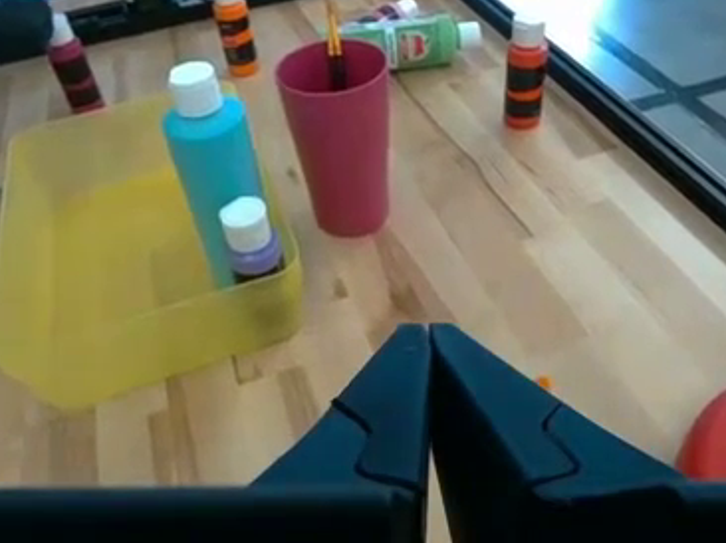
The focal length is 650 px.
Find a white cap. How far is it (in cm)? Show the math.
Position in the image: (193, 80)
Edges: (172, 95), (219, 83)
Size in the image = sqrt((219 - 172)^2 + (95 - 83)^2) = 49 px
True size: about 2.6 cm
Distance from the camera = focal length * true size / size in the image = 650 * 2.6 / 49 = 34.5 cm
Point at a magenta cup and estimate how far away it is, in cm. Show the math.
Position in the image: (338, 119)
Edges: (292, 138), (387, 138)
Size in the image = 387 - 292 = 95 px
True size: about 6.5 cm
Distance from the camera = focal length * true size / size in the image = 650 * 6.5 / 95 = 44.5 cm
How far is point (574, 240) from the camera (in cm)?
47.1
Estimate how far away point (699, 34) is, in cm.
236.1
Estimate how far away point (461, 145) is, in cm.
56.7
